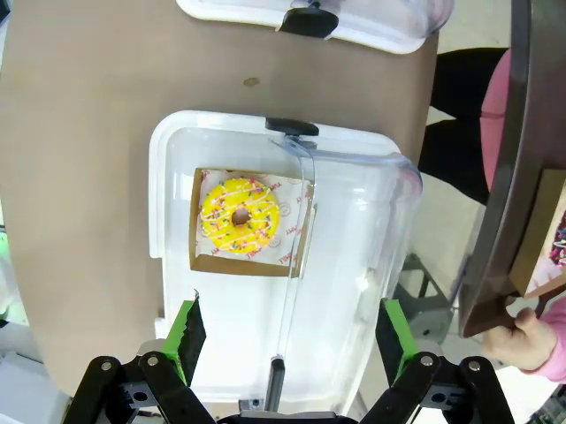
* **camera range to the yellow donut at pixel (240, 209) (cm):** 36.8
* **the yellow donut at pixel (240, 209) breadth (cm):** 9.0
